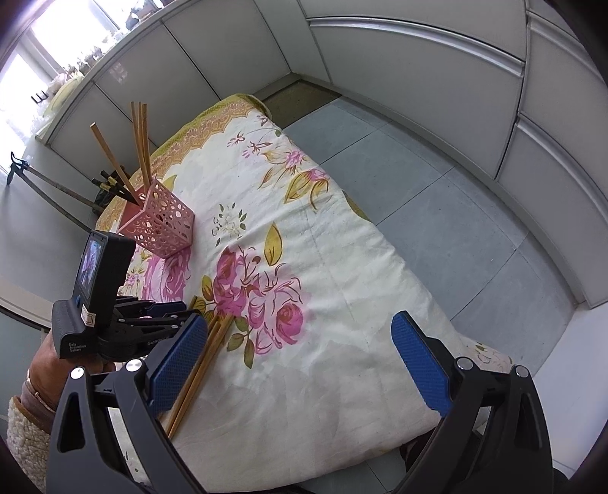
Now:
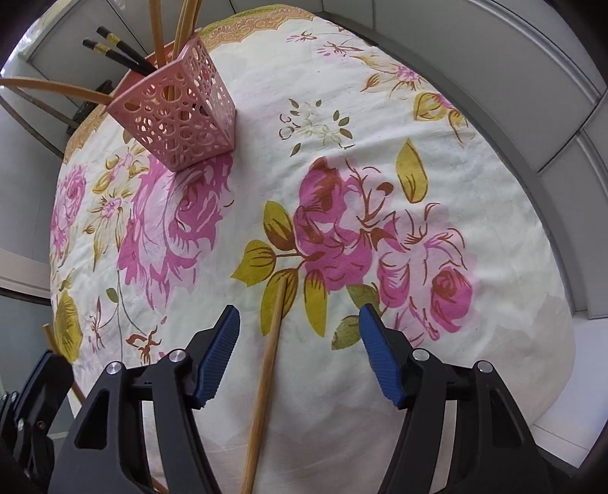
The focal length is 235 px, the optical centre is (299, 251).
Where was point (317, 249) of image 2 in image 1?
[222, 299]
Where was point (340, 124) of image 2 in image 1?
[241, 220]
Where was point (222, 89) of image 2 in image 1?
[180, 206]
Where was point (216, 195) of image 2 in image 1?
[183, 272]
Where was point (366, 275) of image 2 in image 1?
[242, 311]
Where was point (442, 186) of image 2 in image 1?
[291, 249]
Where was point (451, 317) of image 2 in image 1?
[289, 334]
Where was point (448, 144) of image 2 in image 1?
[303, 215]
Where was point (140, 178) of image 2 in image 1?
[148, 261]
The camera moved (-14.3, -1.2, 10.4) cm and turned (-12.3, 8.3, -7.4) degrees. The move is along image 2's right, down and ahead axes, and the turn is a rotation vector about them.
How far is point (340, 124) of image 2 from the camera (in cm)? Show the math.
In image 1: (241, 220)
Lens distortion: too large to triangulate
Estimated depth ≈ 16.9 cm
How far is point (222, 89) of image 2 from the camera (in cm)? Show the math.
In image 1: (180, 206)
Lens distortion: too large to triangulate
Estimated depth ≈ 16.7 cm
